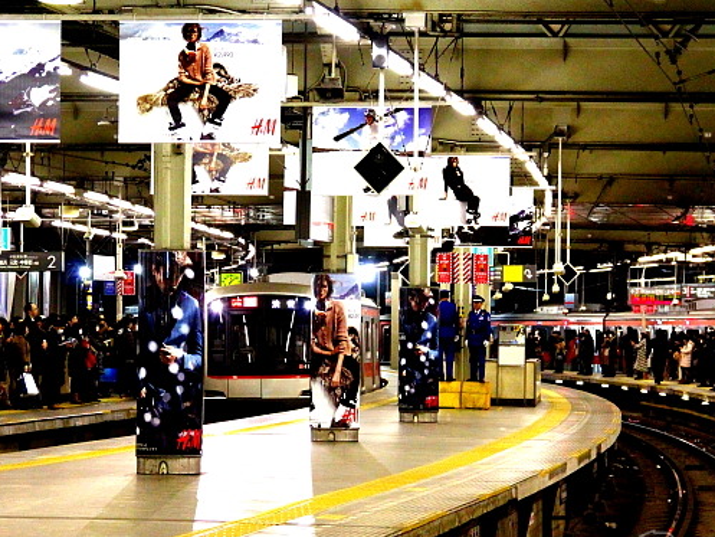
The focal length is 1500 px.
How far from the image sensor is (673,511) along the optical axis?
21.9m

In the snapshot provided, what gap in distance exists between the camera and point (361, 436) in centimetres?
1956

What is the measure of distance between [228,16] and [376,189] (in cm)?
478

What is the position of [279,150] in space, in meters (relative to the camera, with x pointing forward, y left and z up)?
(25.25, 1.31, 1.98)

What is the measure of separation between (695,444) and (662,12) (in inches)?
718

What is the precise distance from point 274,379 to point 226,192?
8740 mm

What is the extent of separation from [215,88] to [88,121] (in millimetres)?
13990

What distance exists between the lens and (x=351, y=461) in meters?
15.5

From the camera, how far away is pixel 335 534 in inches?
377

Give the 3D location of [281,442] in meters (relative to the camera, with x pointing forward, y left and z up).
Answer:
(18.47, 0.94, -2.14)

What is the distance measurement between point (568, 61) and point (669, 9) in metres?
5.06

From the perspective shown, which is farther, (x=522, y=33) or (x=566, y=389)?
(x=566, y=389)

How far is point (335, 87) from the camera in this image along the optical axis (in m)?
20.9

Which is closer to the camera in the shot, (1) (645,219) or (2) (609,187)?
(2) (609,187)

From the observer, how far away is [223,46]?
519 inches

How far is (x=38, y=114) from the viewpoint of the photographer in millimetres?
13670

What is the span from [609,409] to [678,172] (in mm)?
5078

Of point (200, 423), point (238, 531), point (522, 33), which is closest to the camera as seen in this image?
point (238, 531)

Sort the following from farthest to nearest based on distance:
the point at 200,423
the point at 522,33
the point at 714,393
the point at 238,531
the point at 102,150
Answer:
the point at 714,393 → the point at 102,150 → the point at 522,33 → the point at 200,423 → the point at 238,531

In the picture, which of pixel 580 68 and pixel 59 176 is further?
pixel 59 176

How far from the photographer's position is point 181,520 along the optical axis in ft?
34.5

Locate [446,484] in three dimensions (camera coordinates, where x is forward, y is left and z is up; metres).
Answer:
(13.21, -0.79, -1.90)

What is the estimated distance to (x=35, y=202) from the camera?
126 ft
